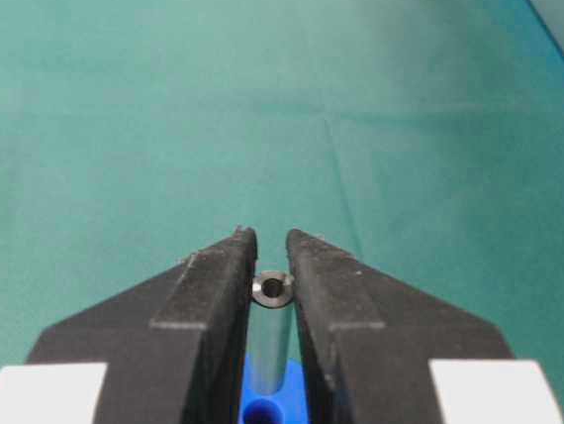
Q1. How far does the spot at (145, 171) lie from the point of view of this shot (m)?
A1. Roughly 0.340 m.

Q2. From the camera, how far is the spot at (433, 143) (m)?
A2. That's 0.381 m.

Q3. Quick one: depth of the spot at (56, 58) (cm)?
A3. Roughly 39.0 cm from the viewpoint.

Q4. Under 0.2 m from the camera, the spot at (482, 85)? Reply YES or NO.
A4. NO.

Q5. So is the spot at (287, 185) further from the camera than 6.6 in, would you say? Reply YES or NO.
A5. YES.

